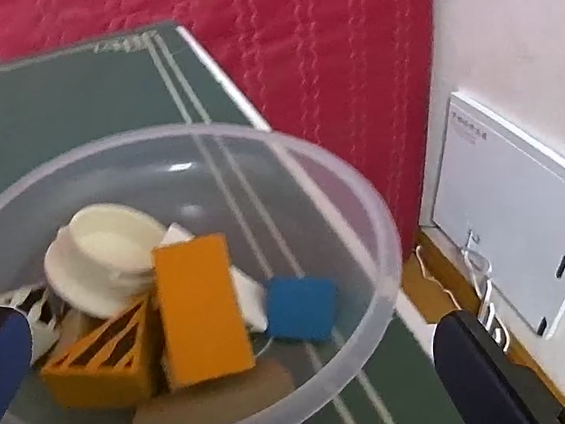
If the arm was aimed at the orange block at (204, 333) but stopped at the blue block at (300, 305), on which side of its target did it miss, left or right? right
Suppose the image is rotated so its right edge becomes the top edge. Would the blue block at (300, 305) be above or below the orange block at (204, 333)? above
